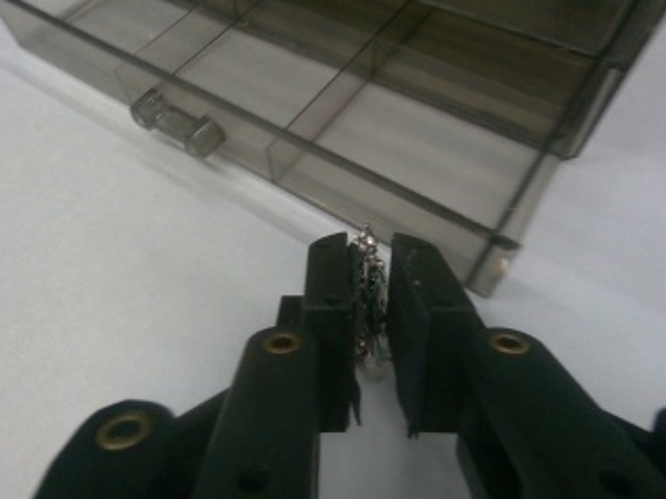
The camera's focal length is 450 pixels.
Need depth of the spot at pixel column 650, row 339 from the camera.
12.7 centimetres
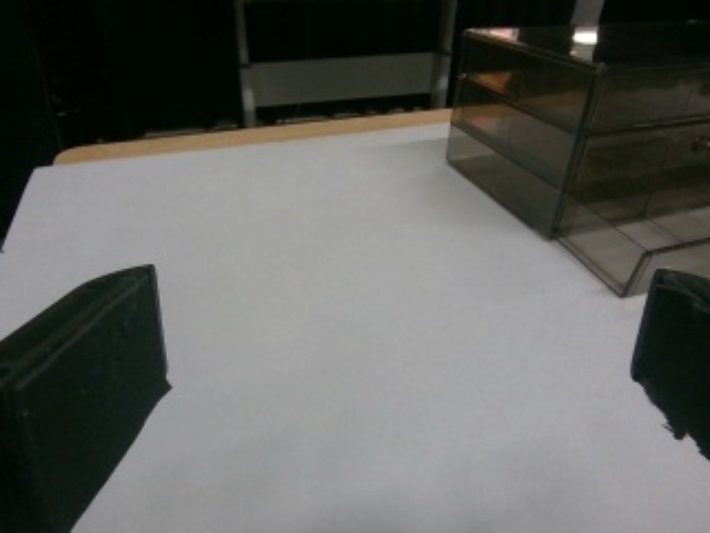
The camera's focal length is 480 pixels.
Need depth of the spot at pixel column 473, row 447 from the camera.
18.6 centimetres
